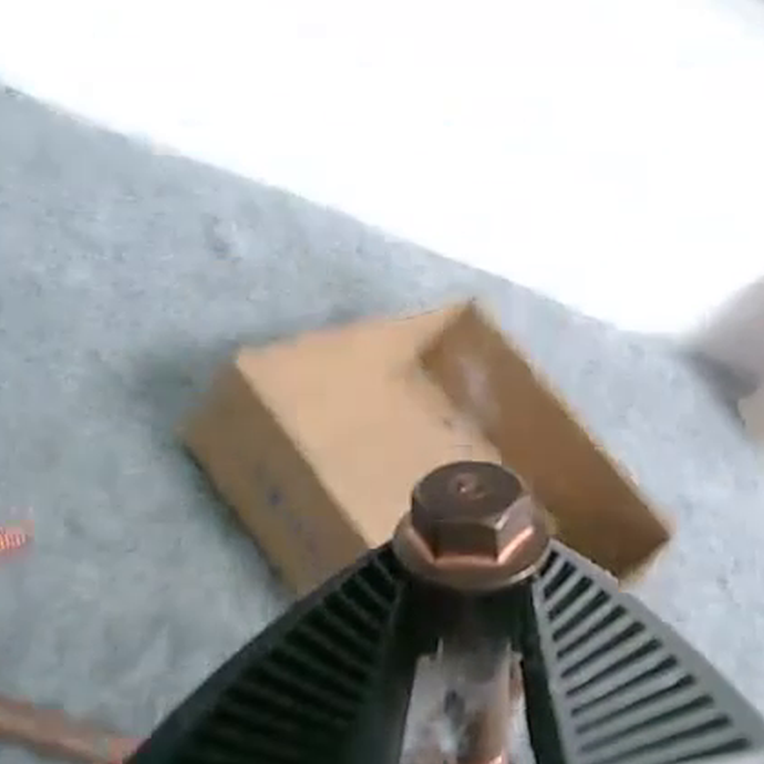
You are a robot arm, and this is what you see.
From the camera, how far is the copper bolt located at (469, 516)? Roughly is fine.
about 11 centimeters
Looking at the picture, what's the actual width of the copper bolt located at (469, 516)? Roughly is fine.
about 2 centimeters
